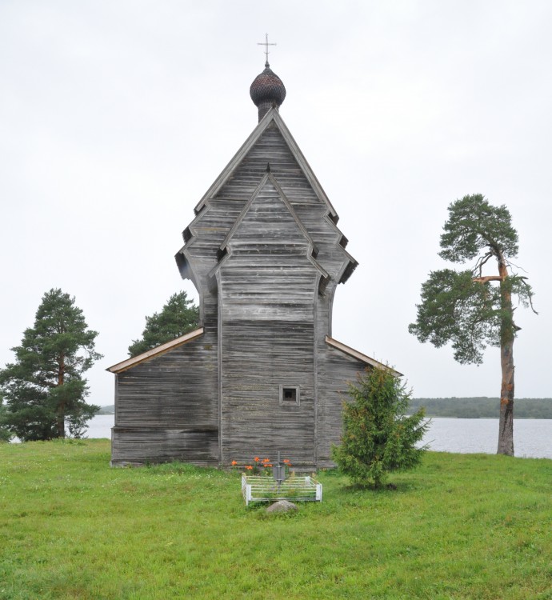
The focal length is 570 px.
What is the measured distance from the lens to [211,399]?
20.4 m

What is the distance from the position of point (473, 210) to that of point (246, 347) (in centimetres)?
1384

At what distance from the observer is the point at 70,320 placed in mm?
42531

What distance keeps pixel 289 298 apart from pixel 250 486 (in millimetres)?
8061

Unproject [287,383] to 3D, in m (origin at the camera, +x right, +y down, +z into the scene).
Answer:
(0.40, 2.89, 19.73)

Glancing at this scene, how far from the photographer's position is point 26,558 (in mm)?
9969

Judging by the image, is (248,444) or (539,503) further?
(248,444)

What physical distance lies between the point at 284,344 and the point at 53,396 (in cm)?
2559

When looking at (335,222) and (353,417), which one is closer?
(353,417)

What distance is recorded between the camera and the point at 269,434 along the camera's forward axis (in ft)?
64.2

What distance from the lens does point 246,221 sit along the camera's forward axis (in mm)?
20453

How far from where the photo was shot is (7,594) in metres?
8.41

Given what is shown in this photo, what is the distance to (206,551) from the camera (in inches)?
403

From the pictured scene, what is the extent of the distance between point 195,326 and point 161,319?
3127 millimetres

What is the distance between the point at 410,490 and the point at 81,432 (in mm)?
34314

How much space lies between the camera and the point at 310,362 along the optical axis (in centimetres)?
1989

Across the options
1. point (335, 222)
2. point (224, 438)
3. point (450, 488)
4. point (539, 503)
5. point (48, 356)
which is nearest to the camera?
point (539, 503)

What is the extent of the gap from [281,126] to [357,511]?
15.7 meters

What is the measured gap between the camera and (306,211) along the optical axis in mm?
22969

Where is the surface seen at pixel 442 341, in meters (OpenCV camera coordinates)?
(7.71, 1.90, 26.34)

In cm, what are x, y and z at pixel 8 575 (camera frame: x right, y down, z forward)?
(-427, 440, 910)

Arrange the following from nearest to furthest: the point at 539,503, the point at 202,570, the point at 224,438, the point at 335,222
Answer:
the point at 202,570, the point at 539,503, the point at 224,438, the point at 335,222

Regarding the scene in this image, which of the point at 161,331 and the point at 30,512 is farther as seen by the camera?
the point at 161,331
